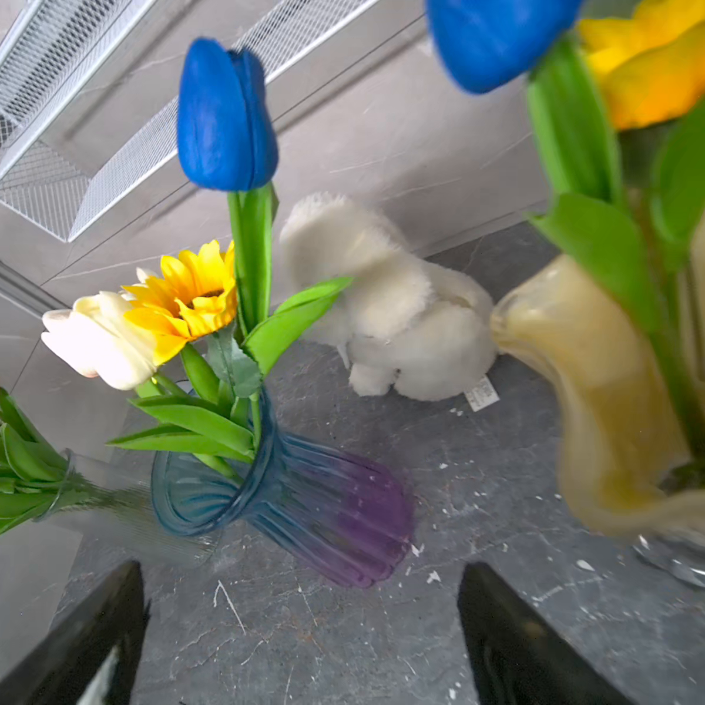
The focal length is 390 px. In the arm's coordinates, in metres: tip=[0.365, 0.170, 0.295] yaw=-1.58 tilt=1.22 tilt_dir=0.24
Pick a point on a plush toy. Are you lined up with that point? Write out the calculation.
Plush toy: pixel (406, 321)
Going straight down, the gripper lands at: (530, 659)
Error right in the picture ≈ 0.001 m
Error up in the picture ≈ 0.175 m
Picture right, in the arm's axes = (cos(yaw), sin(yaw)) = (cos(-1.58), sin(-1.58)) = (-0.009, -1.000)
Picture up, in the arm's axes = (-sin(yaw), cos(yaw)) = (1.000, -0.009)
Move = error right × picture right + error up × picture up = 0.001 × (-0.009, -1.000) + 0.175 × (1.000, -0.009) = (0.175, -0.003) m
Target = tip + move = (0.365, 0.170) + (0.175, -0.003) = (0.540, 0.167) m
Distance to move = √(0.175² + (-0.003)²) = 0.175 m
Lined up (within 0.02 m)? 0.175 ≥ 0.02, so no
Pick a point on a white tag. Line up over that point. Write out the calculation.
White tag: pixel (480, 395)
Going straight down, the gripper lands at: (530, 659)
Error right in the picture ≈ 0.019 m (measured parallel to the ground, though from here the point appears left of the landing spot)
Error up in the picture ≈ 0.195 m
Picture right, in the arm's axes = (cos(yaw), sin(yaw)) = (cos(-1.58), sin(-1.58)) = (-0.009, -1.000)
Picture up, in the arm's axes = (-sin(yaw), cos(yaw)) = (1.000, -0.009)
Move = error right × picture right + error up × picture up = 0.019 × (-0.009, -1.000) + 0.195 × (1.000, -0.009) = (0.195, -0.021) m
Target = tip + move = (0.365, 0.170) + (0.195, -0.021) = (0.560, 0.149) m
Distance to move = √(0.195² + (-0.021)²) = 0.196 m
Lined up to begin with (within 0.02 m)? 0.196 ≥ 0.02, so no
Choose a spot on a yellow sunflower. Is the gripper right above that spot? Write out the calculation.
Yellow sunflower: pixel (183, 304)
Going straight down, the gripper lands at: (530, 659)
Error right in the picture ≈ -0.066 m
Error up in the picture ≈ 0.115 m
Picture right, in the arm's axes = (cos(yaw), sin(yaw)) = (cos(-1.58), sin(-1.58)) = (-0.009, -1.000)
Picture up, in the arm's axes = (-sin(yaw), cos(yaw)) = (1.000, -0.009)
Move = error right × picture right + error up × picture up = -0.066 × (-0.009, -1.000) + 0.115 × (1.000, -0.009) = (0.116, 0.065) m
Target = tip + move = (0.365, 0.170) + (0.116, 0.065) = (0.481, 0.235) m
Distance to move = √(0.116² + 0.065²) = 0.133 m
Lined up (within 0.02 m)? 0.133 ≥ 0.02, so no
